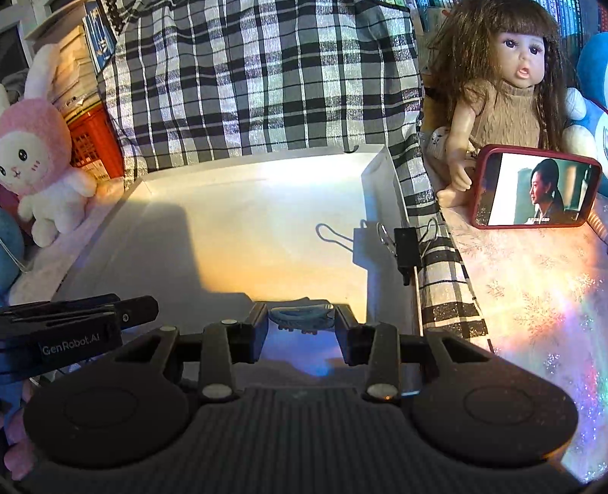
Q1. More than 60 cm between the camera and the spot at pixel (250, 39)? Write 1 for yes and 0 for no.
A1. 0

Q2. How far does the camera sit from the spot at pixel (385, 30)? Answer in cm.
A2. Its depth is about 20.7 cm.

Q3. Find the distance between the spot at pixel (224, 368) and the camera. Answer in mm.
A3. About 66 mm.

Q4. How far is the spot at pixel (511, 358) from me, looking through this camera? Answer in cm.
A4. Somewhere near 14.2 cm.

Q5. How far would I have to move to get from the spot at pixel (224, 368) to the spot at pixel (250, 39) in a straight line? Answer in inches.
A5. Straight line: 12.4 in.

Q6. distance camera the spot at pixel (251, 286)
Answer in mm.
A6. 214 mm, roughly.

